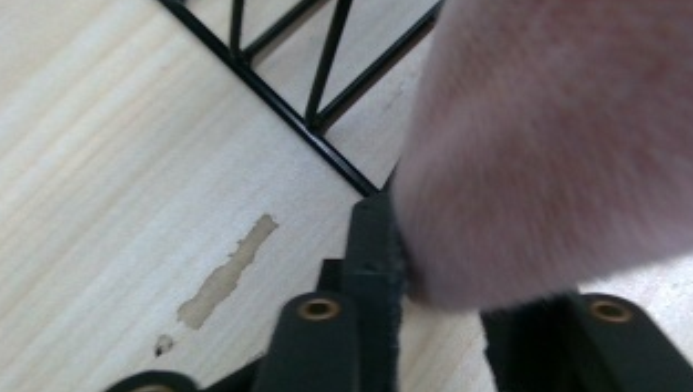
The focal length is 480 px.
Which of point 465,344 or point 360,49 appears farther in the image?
point 360,49

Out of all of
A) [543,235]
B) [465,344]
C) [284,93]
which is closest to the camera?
[543,235]

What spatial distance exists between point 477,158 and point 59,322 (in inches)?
5.39

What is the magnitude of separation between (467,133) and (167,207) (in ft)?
0.37

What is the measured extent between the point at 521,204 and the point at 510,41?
2.0 cm

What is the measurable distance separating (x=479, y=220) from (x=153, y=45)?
0.14 meters

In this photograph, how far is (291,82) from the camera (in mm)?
157

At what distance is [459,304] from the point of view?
0.279ft

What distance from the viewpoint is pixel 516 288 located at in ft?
0.22

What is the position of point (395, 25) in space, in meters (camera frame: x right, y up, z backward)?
(0.016, 0.056, -0.159)

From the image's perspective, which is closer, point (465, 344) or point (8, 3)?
point (465, 344)

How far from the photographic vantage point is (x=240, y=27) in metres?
0.15

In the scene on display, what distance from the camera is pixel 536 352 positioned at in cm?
7.7

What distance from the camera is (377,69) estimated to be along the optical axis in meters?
0.15

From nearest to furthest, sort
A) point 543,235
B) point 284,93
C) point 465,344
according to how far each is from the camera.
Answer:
point 543,235
point 465,344
point 284,93

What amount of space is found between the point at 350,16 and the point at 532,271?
0.12m

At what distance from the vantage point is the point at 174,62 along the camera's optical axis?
162mm

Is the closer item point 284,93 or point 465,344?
point 465,344

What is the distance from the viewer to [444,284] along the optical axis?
0.283 feet

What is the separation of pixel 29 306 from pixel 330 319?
121 millimetres

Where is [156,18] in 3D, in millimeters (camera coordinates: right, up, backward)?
(-62, 59, -166)

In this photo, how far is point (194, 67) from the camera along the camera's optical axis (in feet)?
0.53

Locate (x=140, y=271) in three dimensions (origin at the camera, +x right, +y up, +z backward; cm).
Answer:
(-6.0, -2.2, -14.8)
